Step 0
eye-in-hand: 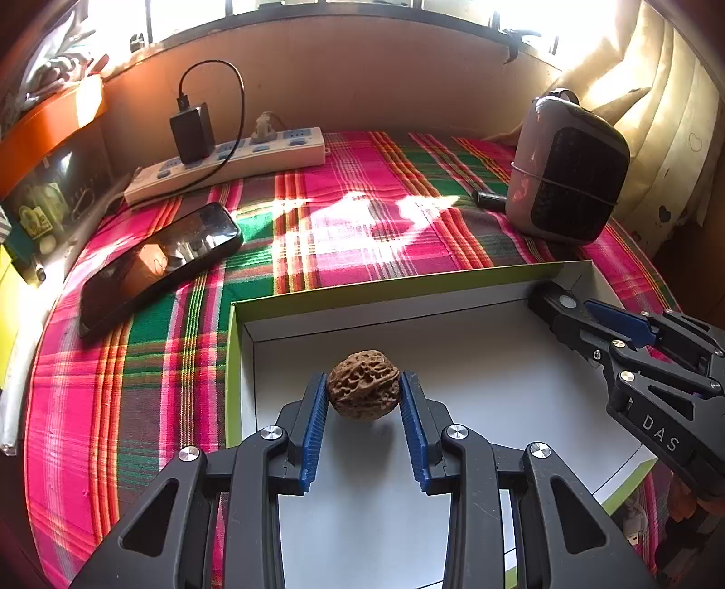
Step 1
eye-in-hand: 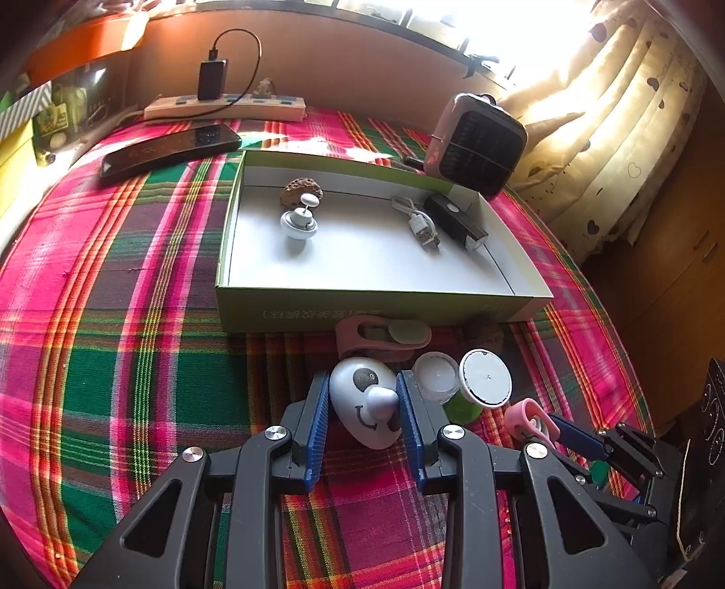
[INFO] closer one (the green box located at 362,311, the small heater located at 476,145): green box
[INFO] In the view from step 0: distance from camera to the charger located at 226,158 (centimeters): 24
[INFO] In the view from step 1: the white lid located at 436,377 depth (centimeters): 14
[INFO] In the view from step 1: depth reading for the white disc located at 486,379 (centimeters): 13
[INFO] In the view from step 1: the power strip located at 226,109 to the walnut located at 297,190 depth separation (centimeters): 11
